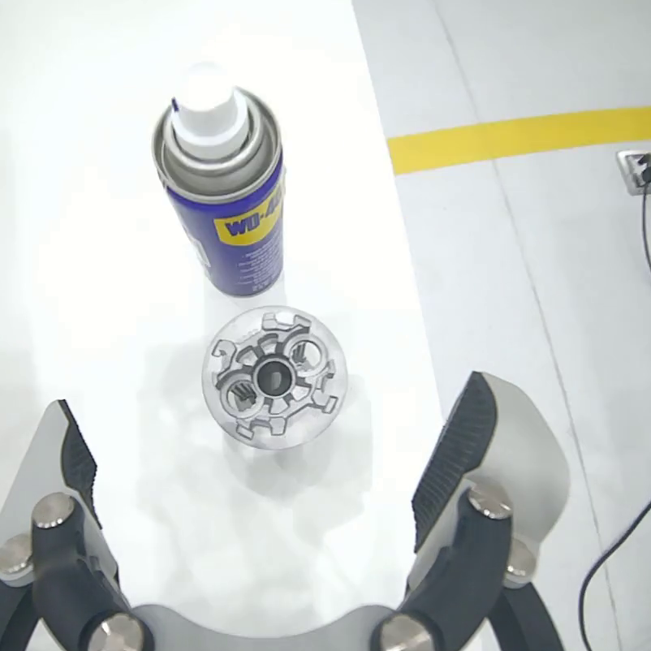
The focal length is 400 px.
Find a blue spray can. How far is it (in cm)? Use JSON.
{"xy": [217, 139], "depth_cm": 11.8}
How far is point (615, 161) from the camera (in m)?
0.884
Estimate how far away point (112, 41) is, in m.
0.242
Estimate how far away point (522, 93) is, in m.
0.935
